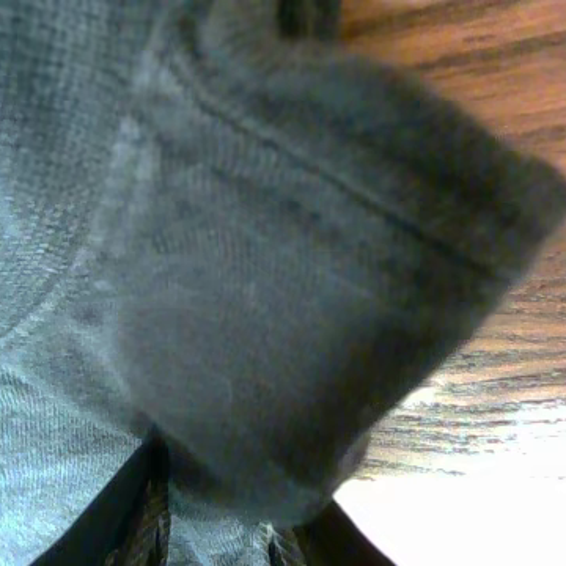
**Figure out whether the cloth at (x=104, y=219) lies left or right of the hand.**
left

